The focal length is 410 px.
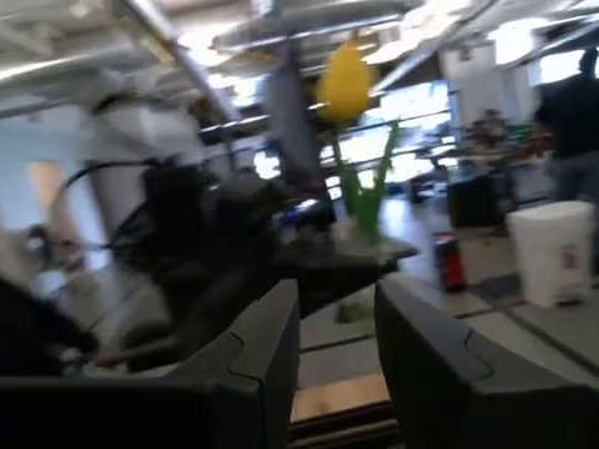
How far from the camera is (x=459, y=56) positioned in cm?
517.3

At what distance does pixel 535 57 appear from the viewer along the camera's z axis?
5.009 m

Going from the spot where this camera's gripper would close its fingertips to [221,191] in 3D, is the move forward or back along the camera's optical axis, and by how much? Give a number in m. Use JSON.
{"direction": "forward", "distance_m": 0.214}

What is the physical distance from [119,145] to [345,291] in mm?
5728

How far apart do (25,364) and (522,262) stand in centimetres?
271.9

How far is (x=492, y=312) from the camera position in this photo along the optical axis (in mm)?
2657

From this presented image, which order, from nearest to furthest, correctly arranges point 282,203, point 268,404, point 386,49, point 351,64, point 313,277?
point 268,404 → point 351,64 → point 313,277 → point 282,203 → point 386,49

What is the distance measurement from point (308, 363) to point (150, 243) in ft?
7.442

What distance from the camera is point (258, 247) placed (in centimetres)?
33.0

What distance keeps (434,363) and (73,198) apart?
598.8 centimetres

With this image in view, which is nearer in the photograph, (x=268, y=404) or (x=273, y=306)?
(x=268, y=404)

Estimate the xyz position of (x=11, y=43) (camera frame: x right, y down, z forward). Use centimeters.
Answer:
(-245.9, -155.1, 343.9)

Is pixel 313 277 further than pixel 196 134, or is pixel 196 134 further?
pixel 196 134

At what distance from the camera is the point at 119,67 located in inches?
170.32

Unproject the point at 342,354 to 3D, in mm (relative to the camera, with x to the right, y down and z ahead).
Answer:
(264, 802, 2486)

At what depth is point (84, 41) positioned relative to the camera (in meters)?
3.840

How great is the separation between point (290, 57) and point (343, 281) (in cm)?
68.5

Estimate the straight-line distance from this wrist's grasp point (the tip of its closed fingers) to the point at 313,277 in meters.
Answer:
0.197

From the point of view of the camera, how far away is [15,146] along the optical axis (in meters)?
4.809

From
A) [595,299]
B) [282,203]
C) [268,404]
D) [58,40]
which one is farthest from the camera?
[58,40]

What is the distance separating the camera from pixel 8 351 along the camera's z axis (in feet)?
3.910

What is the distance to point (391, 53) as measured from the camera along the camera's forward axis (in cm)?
515.6

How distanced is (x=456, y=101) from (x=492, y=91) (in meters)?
0.462

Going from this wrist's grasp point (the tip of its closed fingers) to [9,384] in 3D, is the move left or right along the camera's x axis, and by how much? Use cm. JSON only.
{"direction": "left", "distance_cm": 3.6}

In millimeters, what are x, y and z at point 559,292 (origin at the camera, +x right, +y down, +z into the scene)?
(1646, 431, 2538)

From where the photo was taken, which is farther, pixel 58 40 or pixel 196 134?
pixel 196 134

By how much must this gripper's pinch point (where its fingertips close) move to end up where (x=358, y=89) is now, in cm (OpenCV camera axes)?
(2.7, -10.6, 15.3)
